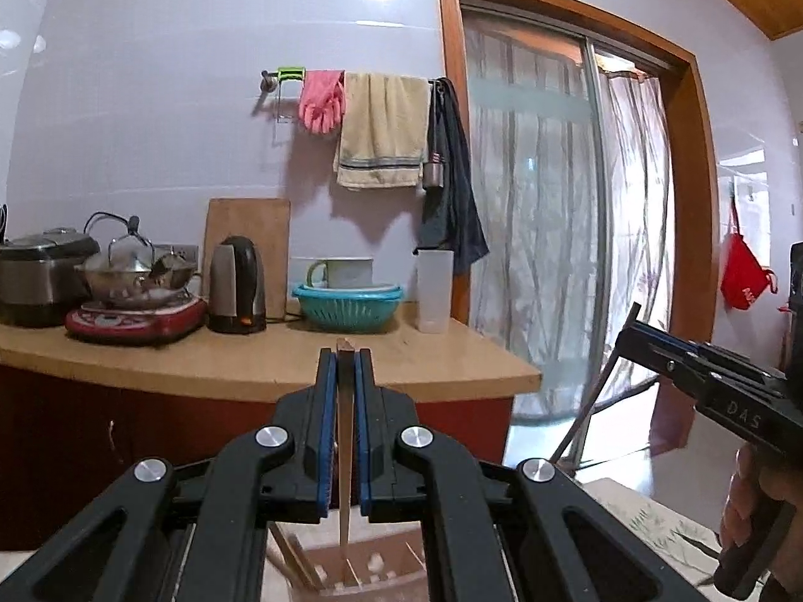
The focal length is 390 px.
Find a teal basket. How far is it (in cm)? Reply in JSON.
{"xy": [333, 309], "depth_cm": 91.5}
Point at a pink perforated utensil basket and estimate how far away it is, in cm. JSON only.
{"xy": [382, 568], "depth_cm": 29.7}
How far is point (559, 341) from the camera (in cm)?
141.9
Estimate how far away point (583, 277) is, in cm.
140.7
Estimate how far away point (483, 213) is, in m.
1.40
